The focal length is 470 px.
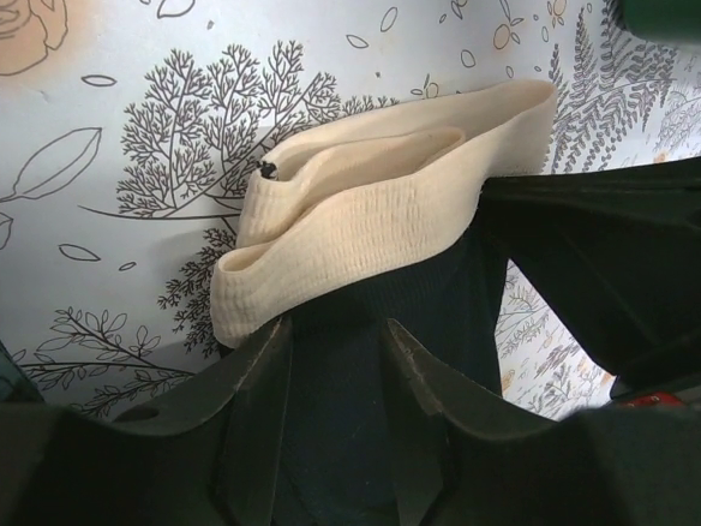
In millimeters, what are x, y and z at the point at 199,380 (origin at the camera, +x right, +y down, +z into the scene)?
(-30, 23, 91)

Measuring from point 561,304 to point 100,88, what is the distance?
6.10 inches

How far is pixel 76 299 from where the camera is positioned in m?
0.106

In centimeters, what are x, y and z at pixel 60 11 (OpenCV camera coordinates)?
(-5.3, -4.6, 8.4)

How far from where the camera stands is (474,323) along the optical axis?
19.9 cm

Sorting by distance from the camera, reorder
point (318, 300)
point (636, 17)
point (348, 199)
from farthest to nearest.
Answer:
point (636, 17), point (318, 300), point (348, 199)

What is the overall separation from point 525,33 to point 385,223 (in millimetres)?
95

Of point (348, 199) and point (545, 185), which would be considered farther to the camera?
point (545, 185)

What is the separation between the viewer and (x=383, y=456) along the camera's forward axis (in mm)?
193

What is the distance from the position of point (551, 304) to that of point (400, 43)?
0.103m

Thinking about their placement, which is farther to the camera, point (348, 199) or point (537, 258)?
point (537, 258)

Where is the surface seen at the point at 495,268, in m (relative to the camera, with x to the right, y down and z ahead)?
(0.060, 0.002, 0.196)

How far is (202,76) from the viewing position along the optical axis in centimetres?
10.5

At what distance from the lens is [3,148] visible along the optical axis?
8.6 centimetres

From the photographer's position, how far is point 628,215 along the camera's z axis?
136 millimetres

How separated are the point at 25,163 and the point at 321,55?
0.073m

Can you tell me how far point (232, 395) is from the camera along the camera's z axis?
0.082 meters

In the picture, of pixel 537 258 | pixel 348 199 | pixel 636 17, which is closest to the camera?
pixel 348 199

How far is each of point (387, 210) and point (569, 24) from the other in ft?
0.393

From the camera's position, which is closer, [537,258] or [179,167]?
[179,167]

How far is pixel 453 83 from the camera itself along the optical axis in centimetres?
15.7

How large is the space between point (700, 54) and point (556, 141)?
0.146 meters

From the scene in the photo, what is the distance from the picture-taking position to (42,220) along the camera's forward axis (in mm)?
95
